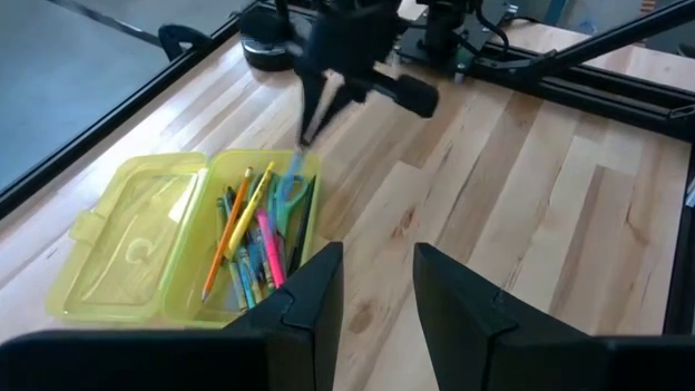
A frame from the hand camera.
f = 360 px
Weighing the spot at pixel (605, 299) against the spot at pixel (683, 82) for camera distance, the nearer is the spot at pixel (605, 299).
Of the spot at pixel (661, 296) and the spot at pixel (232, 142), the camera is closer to the spot at pixel (661, 296).
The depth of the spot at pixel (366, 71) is 32cm.
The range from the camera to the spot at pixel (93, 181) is 50cm.
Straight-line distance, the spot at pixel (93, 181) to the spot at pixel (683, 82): 86cm.
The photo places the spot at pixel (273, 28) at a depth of 32cm.
